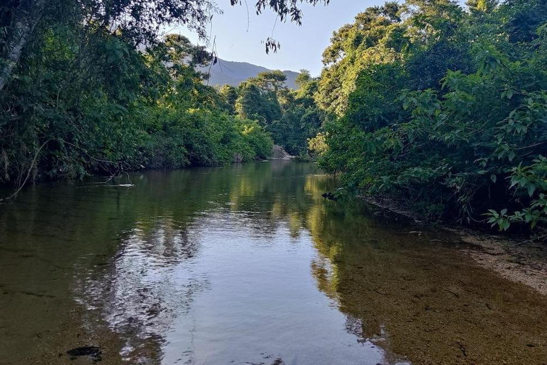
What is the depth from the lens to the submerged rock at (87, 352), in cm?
327.3
